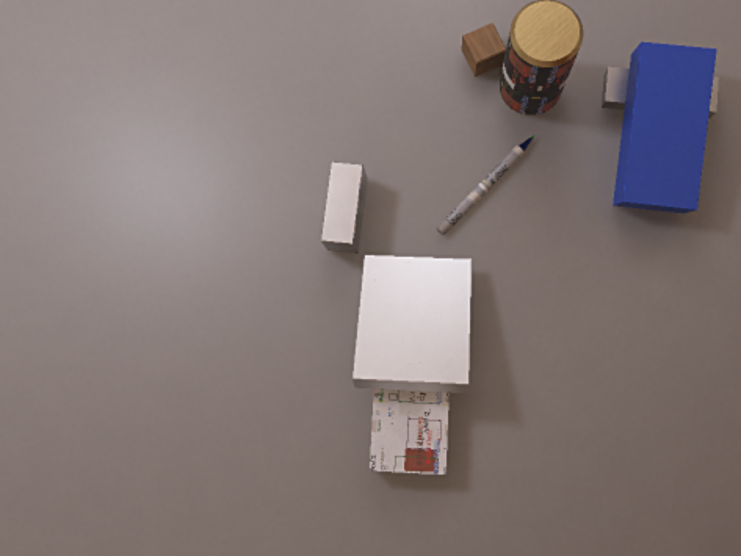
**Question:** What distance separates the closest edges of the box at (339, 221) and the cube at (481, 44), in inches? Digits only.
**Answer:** 6.2

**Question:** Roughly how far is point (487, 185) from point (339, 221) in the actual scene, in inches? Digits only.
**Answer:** 6.3

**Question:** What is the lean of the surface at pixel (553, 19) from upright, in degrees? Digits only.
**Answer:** 90

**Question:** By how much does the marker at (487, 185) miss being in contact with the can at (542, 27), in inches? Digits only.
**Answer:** 0.9

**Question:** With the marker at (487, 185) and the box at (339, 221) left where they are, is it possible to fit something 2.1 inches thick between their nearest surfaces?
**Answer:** yes

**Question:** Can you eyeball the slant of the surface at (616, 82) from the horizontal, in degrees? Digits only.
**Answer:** 1

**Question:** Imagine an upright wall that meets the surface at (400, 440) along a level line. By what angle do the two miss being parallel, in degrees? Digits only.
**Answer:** 90

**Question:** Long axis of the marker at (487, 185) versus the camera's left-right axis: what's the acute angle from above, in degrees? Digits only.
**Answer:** 45

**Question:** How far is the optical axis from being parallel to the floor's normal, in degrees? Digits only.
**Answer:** 11

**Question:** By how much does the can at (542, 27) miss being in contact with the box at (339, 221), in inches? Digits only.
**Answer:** 6.5

